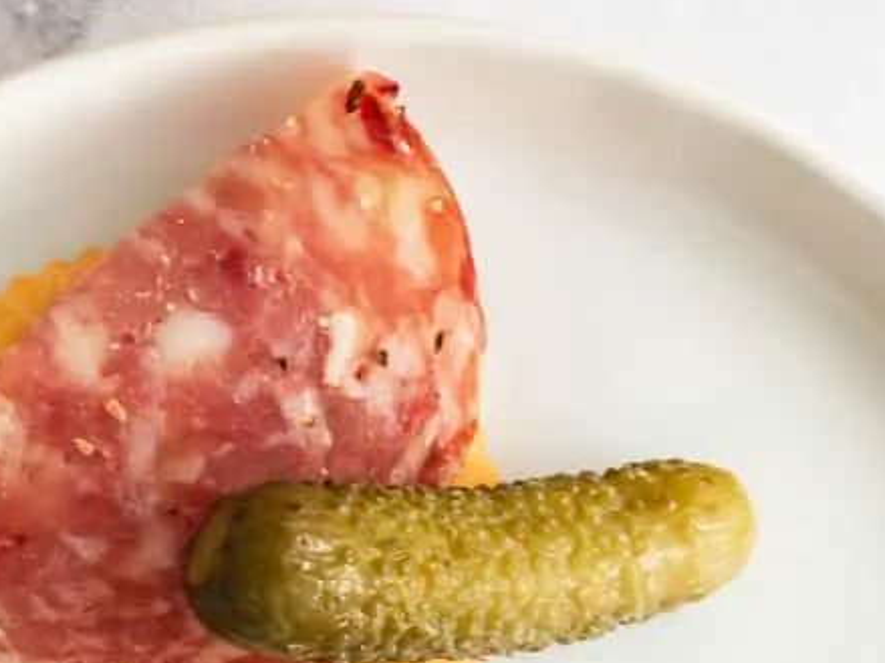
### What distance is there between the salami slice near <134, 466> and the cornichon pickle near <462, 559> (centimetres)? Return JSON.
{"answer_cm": 2.9}

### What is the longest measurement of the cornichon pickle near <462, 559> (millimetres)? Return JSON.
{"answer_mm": 40}

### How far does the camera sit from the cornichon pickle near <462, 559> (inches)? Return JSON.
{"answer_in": 12.2}

